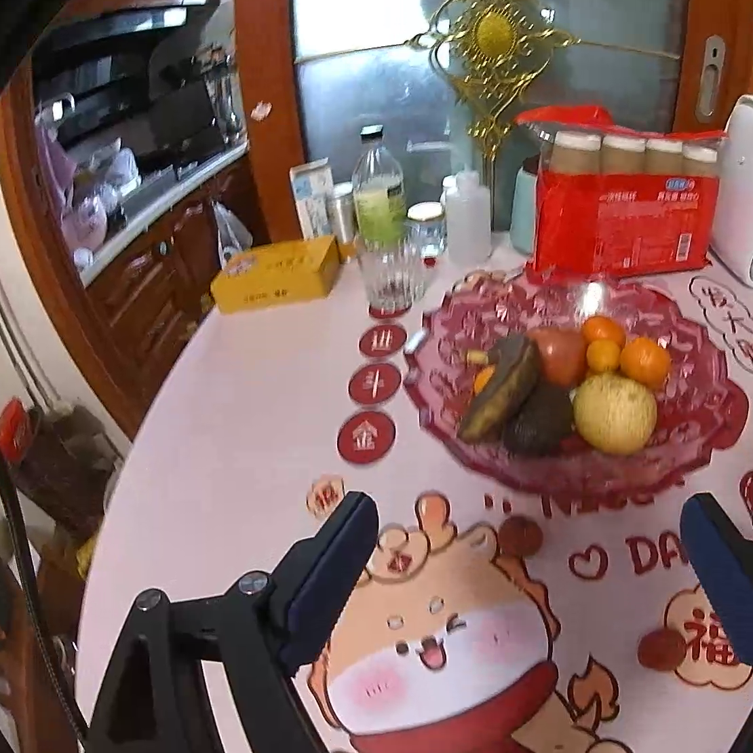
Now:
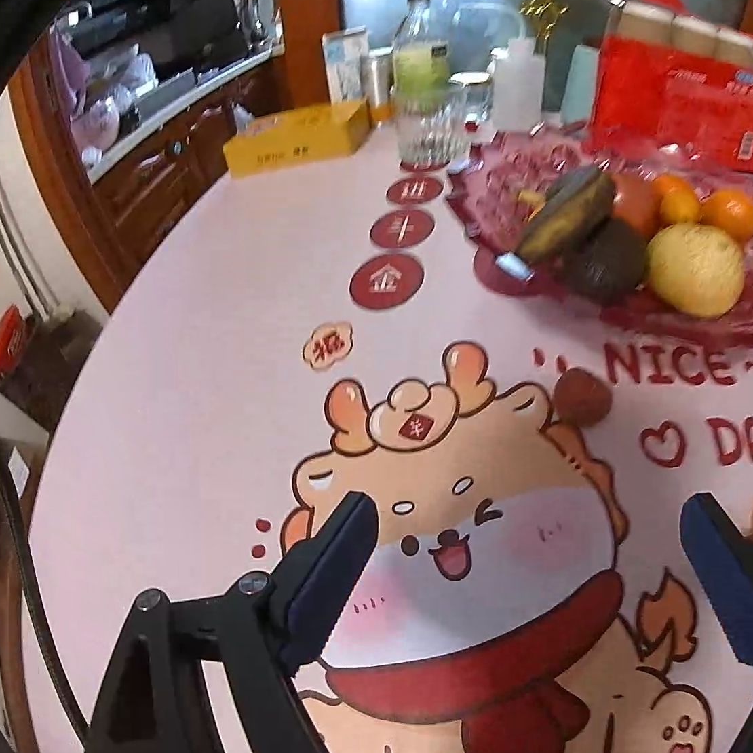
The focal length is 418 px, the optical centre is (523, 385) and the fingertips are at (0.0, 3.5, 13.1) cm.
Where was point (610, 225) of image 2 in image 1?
[539, 389]
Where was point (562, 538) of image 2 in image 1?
[510, 639]
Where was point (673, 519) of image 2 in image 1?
[596, 620]
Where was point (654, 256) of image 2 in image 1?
[580, 405]
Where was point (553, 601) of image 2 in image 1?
[506, 683]
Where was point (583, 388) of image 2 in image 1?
[521, 529]
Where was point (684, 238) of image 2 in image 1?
[602, 391]
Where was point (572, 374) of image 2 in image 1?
[512, 520]
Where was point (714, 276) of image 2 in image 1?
[626, 423]
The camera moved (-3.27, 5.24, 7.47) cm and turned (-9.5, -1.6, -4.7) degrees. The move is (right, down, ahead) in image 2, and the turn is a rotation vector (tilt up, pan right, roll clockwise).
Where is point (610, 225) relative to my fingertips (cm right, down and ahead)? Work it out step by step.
Same point in image 1: (539, 389)
Lens distortion: too large to triangulate
Estimated depth ≈ 24.1 cm
Right of the camera ≈ 5.3 cm
Down from the camera ≈ -9.9 cm
Offset = (right, down, depth) - fingertips = (5.3, -9.9, 24.1) - (0.0, 3.5, 13.1) = (5.3, -13.4, 11.0) cm
Between the fingers? no
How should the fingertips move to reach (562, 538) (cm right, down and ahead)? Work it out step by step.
Same point in image 1: (510, 639)
Lens distortion: too large to triangulate
Estimated depth ≈ 19.3 cm
Right of the camera ≈ 1.9 cm
Down from the camera ≈ 7.4 cm
Offset = (right, down, depth) - fingertips = (1.9, 7.4, 19.3) - (0.0, 3.5, 13.1) = (1.9, 3.9, 6.2) cm
Between the fingers? no
